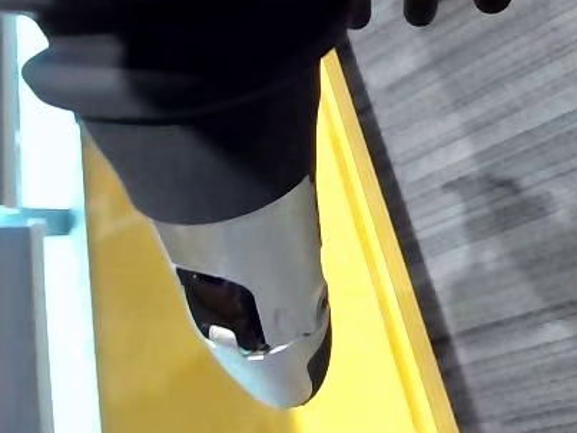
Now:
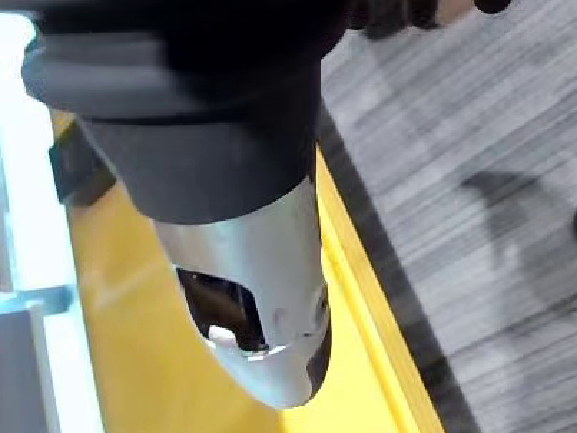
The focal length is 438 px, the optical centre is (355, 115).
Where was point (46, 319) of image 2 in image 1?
[46, 239]
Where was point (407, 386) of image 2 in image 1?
[420, 357]
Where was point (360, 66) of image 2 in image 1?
[398, 30]
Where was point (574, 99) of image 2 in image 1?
out of view
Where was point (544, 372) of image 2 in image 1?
[552, 365]
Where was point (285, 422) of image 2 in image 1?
hidden
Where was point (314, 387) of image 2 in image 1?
on the gripper
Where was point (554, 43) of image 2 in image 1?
out of view
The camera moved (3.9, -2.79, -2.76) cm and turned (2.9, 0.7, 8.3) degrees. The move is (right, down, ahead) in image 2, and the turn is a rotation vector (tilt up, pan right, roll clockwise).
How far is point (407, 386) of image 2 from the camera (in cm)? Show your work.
In image 1: (420, 357)
Lens distortion: small
Corrected for the turn = (420, 357) rotated by (-2.9, -0.7, -8.3) degrees = (453, 374)
Shift in x = 453 - 407 = 46 px
Pixels from centre = 453 - 355 = 98 px
Depth = (focal length * move right - pixels from centre * move ahead) / shift = (438 * 3.9 - 98 * (-2.76)) / 46 = (1708.2 - (-270.48)) / 46 = 1978.68 / 46 = 43.0 cm
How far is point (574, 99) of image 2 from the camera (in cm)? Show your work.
In image 1: out of view, so can't triangulate
Estimated depth: about 57.7 cm
